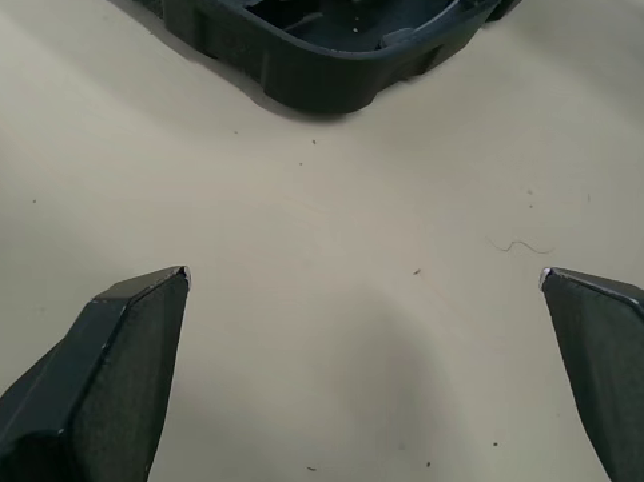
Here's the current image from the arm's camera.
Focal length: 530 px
Query: Estimate how far from the lens the point at [189, 285] is. (in cm) Tell me briefly.
Result: Roughly 9.9 cm.
Query: the depth at the point at [344, 455] (cm)? Tell me briefly.
Result: It's roughly 11.5 cm from the lens.
Query: Guess how far the point at [322, 215] is from the lens. (in cm) Tell me briefly.
Result: I'd say 15.3 cm.
Query: Tell me the distance between the camera and the point at [303, 236]. (in cm) Tell me briefly.
Result: Depth: 14.6 cm.
Query: Say the depth of the point at [72, 353]. (in cm) Tell me briefly.
Result: Estimated at 6.5 cm.
Query: What depth does the camera see the point at [261, 187] at (cm)? Tell me briefly.
Result: It's about 15.3 cm away.
Query: Depth of the point at [617, 307] from the viewer (cm)? Tell me briefly.
Result: It's about 7.8 cm away.
